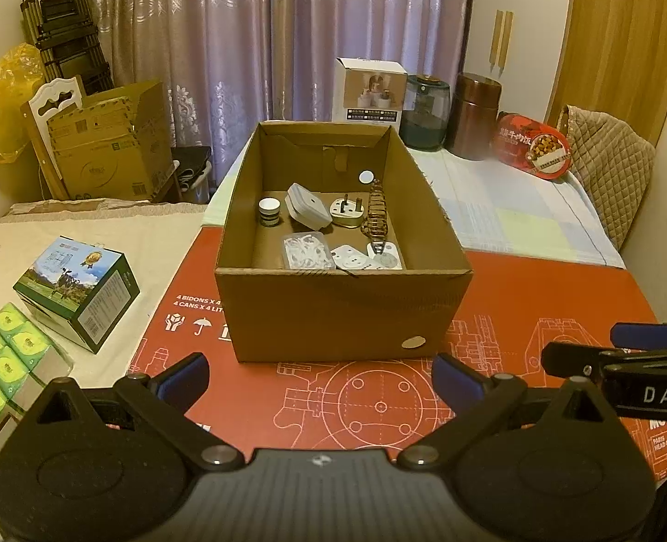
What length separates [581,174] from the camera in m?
0.751

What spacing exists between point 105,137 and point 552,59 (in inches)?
54.79

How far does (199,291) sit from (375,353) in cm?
22.6

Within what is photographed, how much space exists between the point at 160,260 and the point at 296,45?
1.140m

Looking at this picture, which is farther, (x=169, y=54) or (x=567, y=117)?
(x=169, y=54)

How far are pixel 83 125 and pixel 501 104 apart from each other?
57.20 inches

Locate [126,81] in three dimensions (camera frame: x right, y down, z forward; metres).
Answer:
(-1.108, -1.032, 1.401)

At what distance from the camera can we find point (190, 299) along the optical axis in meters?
0.393

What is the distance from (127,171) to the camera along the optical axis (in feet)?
3.323

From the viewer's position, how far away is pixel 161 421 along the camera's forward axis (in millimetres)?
67

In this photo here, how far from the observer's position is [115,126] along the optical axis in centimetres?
89.5

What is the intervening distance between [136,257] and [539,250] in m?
0.936

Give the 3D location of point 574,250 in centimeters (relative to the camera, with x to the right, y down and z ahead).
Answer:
(44.3, -3.8, 51.9)

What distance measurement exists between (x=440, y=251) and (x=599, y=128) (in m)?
0.807

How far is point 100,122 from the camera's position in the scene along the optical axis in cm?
87.7

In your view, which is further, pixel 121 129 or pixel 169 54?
pixel 169 54

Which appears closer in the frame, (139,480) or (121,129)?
(139,480)

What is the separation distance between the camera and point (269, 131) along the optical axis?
494 millimetres

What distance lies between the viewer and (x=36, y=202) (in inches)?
39.66

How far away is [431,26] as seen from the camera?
123.9 cm

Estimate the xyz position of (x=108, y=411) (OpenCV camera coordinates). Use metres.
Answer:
(-0.062, 0.039, 0.075)

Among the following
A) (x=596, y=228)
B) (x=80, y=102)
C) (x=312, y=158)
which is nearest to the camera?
(x=312, y=158)

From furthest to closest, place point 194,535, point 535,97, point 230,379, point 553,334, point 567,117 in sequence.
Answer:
point 535,97 > point 567,117 > point 553,334 > point 230,379 > point 194,535
